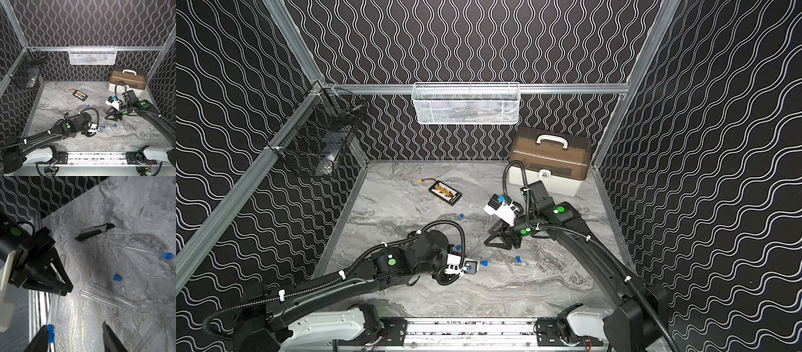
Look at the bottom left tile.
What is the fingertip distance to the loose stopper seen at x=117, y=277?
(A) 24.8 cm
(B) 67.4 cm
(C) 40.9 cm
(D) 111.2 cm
(A) 24.8 cm

